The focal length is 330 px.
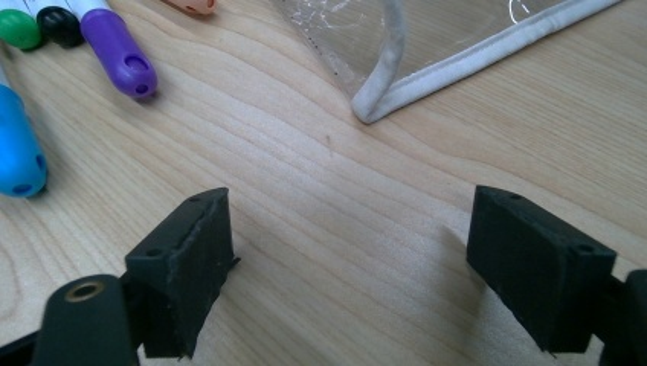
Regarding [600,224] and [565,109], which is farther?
[565,109]

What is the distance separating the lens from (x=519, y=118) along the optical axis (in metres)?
0.131

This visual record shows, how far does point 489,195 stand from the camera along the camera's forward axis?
80mm

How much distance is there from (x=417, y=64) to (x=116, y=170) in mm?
128

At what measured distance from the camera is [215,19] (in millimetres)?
161

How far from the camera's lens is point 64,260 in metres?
0.103

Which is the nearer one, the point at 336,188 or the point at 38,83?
the point at 336,188

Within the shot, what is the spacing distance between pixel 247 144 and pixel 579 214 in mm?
118

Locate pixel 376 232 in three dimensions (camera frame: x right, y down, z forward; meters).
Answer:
(0.017, 0.016, 0.108)

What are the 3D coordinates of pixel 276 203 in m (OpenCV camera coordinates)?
(-0.016, 0.007, 0.113)

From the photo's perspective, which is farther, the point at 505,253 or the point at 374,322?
the point at 374,322

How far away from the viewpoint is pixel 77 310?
0.051 meters

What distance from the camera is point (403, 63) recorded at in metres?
0.146

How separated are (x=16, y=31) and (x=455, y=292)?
0.656 ft

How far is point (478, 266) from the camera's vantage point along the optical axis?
3.69 inches

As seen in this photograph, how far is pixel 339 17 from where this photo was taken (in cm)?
16.1

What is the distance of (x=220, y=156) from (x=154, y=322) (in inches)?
2.81

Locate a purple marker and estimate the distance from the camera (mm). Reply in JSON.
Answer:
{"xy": [119, 49], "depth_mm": 127}
